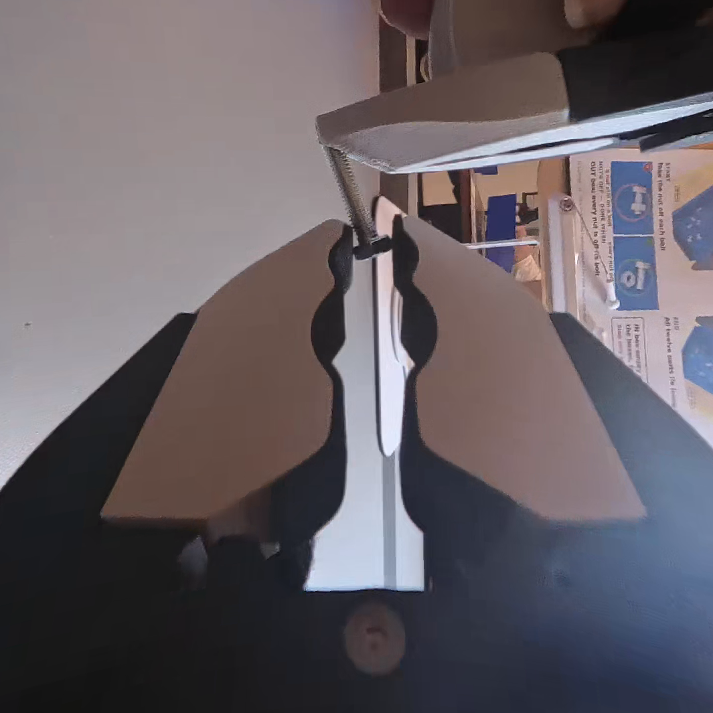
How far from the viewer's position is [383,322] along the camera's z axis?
467 mm

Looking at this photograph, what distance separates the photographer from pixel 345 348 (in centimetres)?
38.2

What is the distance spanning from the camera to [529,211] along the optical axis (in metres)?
1.59

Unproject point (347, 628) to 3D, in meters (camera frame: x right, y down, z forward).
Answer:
(-0.001, 0.024, 0.056)

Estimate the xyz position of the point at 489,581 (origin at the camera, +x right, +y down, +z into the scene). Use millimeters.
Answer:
(14, 22, 61)

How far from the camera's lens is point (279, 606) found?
0.189 ft

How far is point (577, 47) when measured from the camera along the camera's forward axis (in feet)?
0.32

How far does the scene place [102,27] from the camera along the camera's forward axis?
5.81 inches

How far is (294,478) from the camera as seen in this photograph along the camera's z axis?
0.238ft

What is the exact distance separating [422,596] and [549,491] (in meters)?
0.02

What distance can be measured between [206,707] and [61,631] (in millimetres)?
19

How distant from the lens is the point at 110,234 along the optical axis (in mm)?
158

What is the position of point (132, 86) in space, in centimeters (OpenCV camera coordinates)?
(-7.1, -8.7, 16.1)

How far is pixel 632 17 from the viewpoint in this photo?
94 mm
